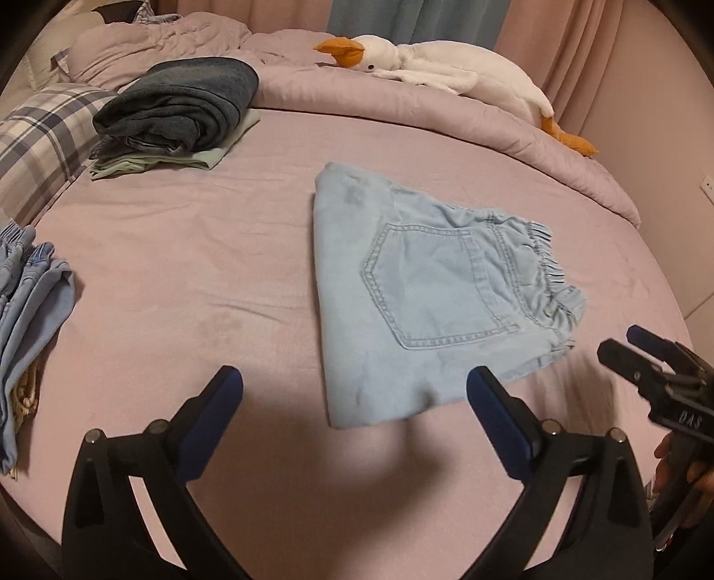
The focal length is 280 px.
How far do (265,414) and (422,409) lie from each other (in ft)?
0.301

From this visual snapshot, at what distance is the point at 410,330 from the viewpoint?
171 millimetres

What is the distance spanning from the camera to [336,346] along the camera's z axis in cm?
15.7

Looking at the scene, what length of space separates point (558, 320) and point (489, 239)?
102 millimetres

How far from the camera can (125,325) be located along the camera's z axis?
145mm

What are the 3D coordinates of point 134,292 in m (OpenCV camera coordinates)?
(-0.175, 0.001, 0.161)

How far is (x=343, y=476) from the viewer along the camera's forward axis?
0.124m

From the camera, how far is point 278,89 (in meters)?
0.364

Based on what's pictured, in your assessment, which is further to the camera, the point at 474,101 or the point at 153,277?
the point at 474,101

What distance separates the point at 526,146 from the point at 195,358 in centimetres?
66.4

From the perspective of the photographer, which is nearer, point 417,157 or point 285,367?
point 285,367

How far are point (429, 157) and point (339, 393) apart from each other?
14.50 inches

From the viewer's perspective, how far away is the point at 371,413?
0.458 feet

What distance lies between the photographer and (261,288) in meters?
0.187

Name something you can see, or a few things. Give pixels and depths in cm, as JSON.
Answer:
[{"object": "bed", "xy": [188, 276], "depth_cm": 18.0}]

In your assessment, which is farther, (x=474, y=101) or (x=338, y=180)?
(x=474, y=101)

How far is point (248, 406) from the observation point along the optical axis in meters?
0.138

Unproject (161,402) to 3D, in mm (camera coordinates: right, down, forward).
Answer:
(-120, 68, 124)
